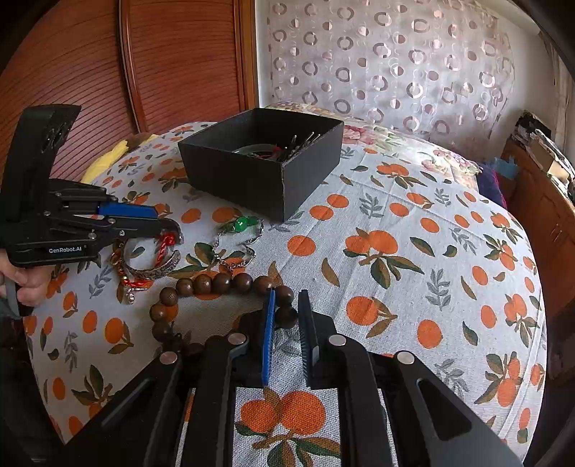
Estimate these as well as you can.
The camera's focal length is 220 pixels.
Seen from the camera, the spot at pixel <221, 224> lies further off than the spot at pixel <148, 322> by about 62 millimeters.
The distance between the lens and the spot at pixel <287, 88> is 1821 millimeters.
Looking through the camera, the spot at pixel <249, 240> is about 174 millimeters away.
